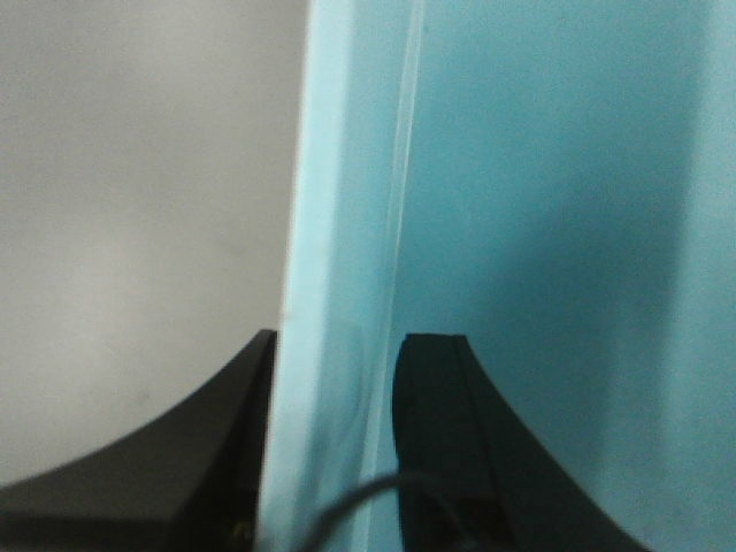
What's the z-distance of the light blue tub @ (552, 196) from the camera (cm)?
20.4 centimetres.
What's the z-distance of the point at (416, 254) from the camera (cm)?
21.2 centimetres.
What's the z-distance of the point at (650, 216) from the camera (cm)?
19.7 centimetres.
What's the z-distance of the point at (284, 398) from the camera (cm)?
7.8 centimetres.
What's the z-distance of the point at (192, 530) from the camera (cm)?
5.9 centimetres.
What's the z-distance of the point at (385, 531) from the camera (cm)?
19.9 centimetres.
